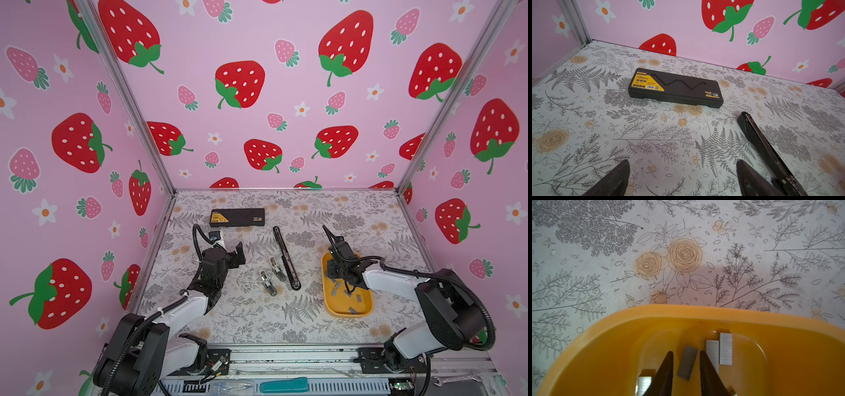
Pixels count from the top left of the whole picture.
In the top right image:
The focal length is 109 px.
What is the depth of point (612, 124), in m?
0.226
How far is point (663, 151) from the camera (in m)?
0.213
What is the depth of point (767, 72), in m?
0.529
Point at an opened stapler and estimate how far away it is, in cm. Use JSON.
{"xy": [765, 147], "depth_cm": 23.0}
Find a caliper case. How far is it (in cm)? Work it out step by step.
Position in the image: (676, 88)
Edge pixels: (630, 82), (721, 93)
Size in pixels = √((721 - 630)² + (93 - 82)²) = 92 px
Physical size ≈ 24.5 cm
Depth = focal length × physical size / size in pixels = 109 × 24.5 / 92 = 29.0 cm
